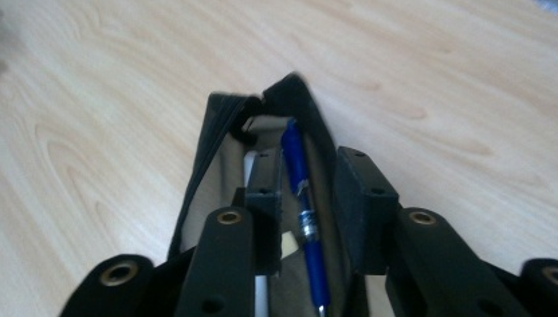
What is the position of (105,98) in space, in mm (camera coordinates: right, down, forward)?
(-167, -58, 280)

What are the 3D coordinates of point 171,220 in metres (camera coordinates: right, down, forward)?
(-0.083, 0.048, 0.224)

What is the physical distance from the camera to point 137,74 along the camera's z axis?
28.5 centimetres

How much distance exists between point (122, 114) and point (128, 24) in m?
0.115

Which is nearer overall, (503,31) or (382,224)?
(382,224)

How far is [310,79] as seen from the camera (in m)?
0.251

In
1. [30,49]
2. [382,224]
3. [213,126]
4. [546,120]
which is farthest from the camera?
[30,49]

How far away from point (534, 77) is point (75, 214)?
378 millimetres

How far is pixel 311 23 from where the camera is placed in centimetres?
27.4

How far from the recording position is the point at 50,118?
28.2cm

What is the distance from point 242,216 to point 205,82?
0.220 meters

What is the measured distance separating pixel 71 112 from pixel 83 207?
0.102 m

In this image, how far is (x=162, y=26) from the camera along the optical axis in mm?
305

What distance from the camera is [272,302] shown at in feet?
0.629

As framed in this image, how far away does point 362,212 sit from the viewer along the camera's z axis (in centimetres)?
7.6

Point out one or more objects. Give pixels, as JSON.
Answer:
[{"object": "blue pen", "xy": [303, 200]}]

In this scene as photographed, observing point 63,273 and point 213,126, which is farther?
point 63,273

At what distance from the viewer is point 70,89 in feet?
0.960
